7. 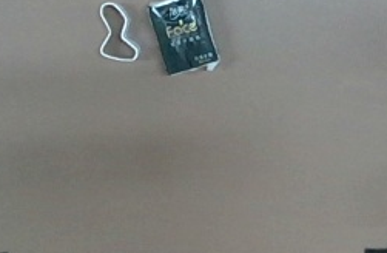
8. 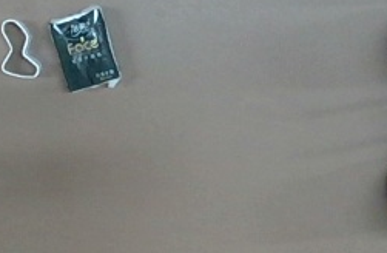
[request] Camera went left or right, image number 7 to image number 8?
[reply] right
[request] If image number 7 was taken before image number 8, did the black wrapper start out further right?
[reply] yes
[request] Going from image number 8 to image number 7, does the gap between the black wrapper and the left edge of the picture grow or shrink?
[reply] grow
